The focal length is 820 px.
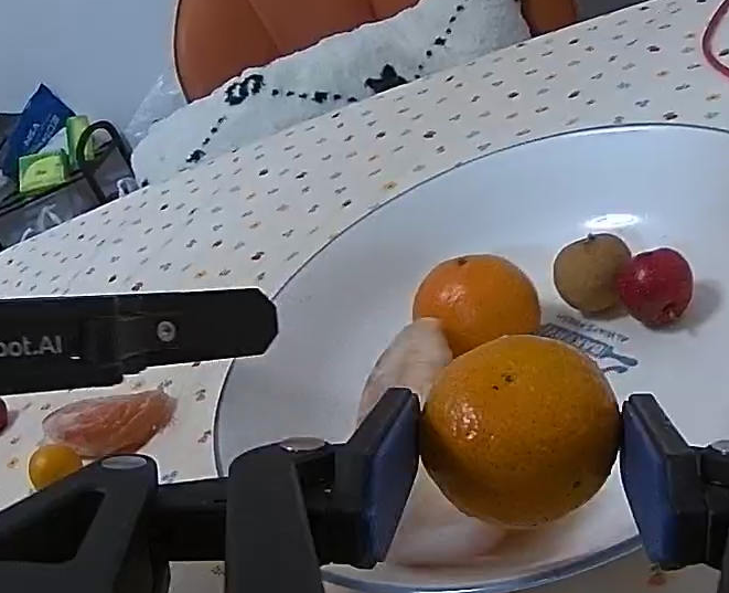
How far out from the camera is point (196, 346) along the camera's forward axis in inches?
7.70

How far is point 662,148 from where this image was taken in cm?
29.3

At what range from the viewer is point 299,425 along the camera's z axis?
0.934ft

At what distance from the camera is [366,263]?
0.332m

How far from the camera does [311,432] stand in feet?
0.935

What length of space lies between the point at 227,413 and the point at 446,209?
0.126 m

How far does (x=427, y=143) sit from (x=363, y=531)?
0.399m

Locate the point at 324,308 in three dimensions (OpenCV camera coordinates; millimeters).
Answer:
(-16, 5, 320)

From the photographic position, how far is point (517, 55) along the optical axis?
21.08 inches

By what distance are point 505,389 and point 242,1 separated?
0.943 meters

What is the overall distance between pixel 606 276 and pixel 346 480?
0.608ft

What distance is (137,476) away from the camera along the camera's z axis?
0.092 meters

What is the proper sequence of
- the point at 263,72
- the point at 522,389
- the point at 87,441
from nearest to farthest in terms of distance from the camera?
the point at 522,389 < the point at 87,441 < the point at 263,72

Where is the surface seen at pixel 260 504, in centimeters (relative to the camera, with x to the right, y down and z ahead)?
(-1.2, 2.2, 8.7)

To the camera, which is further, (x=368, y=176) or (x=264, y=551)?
(x=368, y=176)

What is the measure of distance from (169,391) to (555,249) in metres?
0.191

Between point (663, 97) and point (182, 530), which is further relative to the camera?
point (663, 97)

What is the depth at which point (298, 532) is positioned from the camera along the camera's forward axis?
80mm

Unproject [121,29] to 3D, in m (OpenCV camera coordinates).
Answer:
(-0.662, -0.677, 2.030)

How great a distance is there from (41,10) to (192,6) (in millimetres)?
1313

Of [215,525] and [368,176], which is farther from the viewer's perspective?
[368,176]

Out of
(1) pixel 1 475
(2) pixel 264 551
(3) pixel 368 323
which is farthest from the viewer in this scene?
(1) pixel 1 475

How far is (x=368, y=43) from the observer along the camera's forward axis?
905mm
